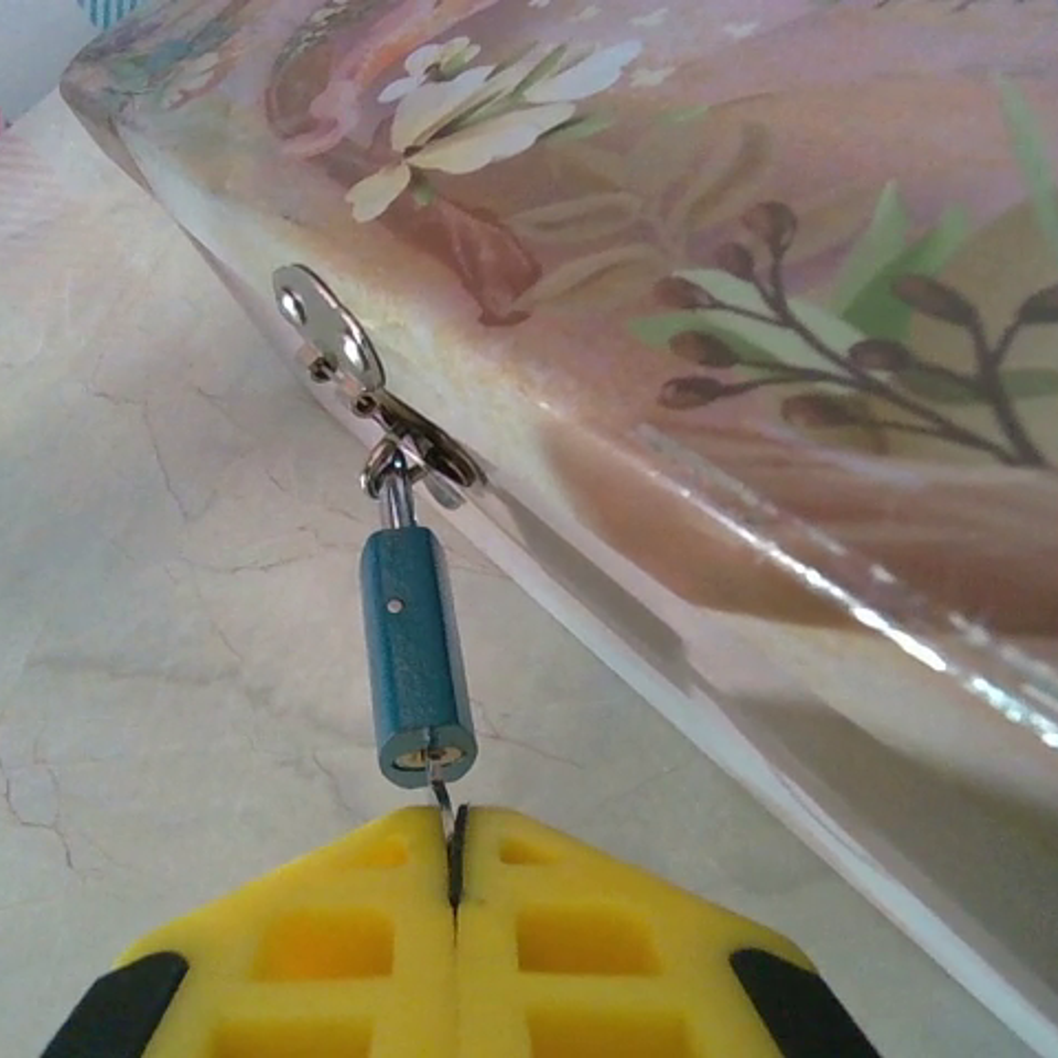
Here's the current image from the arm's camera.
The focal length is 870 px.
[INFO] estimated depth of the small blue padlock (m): 0.09
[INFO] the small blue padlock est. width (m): 0.01
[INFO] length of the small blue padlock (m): 0.04
